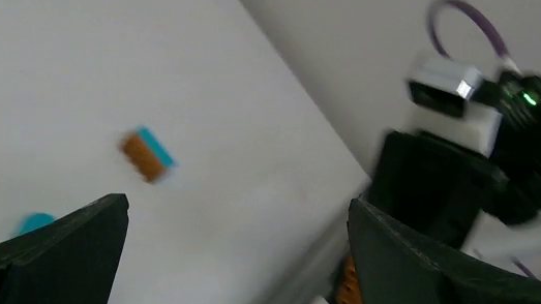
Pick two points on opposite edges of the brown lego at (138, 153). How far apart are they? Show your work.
Real size ≈ 6.7 cm
Endpoints: (125, 138), (158, 177)
Apparent size = √((158 - 125)² + (177 - 138)²) = 51 px
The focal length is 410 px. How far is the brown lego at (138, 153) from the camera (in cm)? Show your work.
Depth = focal length × real size / apparent size = 410 × 6.7 / 51 = 53.9 cm
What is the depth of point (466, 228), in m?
0.291
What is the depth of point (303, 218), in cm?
66.1
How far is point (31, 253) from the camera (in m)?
0.089
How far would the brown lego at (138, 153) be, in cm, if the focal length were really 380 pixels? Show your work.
Depth = focal length × real size / apparent size = 380 × 6.7 / 51 = 49.9 cm
